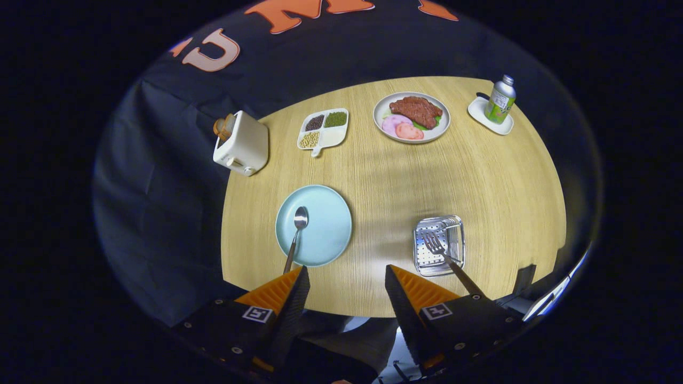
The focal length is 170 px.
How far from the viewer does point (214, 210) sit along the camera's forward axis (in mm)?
845

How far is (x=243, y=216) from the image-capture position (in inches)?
20.18

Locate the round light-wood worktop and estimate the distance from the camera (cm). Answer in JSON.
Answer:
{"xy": [395, 176], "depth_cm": 36.5}

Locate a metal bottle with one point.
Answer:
(501, 99)

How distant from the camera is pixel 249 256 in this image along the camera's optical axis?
1.521 feet

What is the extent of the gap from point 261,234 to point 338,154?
339 millimetres

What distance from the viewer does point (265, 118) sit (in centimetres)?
65.0

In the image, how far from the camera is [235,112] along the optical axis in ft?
2.387

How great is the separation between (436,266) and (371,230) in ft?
0.522

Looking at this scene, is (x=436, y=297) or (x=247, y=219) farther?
(x=247, y=219)

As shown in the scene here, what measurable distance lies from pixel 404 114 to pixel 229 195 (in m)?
0.676

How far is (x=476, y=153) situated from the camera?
0.988ft

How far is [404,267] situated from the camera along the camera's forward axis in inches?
12.18

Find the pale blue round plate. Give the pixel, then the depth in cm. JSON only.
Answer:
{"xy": [314, 225], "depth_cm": 40.1}

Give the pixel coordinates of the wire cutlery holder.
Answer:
(426, 261)

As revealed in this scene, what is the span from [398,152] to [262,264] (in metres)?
0.504

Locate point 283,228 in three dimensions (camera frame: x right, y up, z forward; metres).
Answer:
(-0.161, -0.084, 0.417)

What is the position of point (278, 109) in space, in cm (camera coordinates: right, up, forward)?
(-35.9, 53.8, 75.4)

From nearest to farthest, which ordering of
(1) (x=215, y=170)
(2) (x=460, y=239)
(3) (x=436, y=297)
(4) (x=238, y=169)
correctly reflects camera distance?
(3) (x=436, y=297) → (2) (x=460, y=239) → (4) (x=238, y=169) → (1) (x=215, y=170)

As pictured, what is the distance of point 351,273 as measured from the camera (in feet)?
1.139
